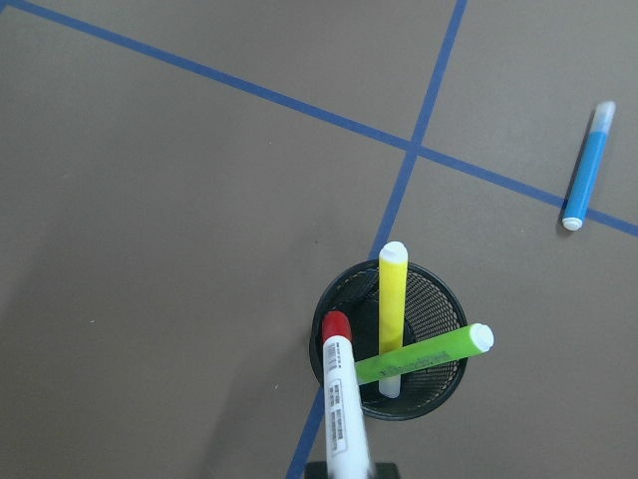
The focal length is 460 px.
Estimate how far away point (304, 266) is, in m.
0.368
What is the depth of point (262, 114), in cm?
40.7
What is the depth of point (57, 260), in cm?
35.6
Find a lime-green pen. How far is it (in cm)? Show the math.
Position in the image: (466, 341)
Edge pixels: (421, 341), (427, 366)
Apparent span = √((427 − 421)² + (366 − 341)²) = 26 px
Physical span ≈ 1.5 cm
Distance = focal length × physical span / apparent span = 460 × 1.5 / 26 = 26.5 cm
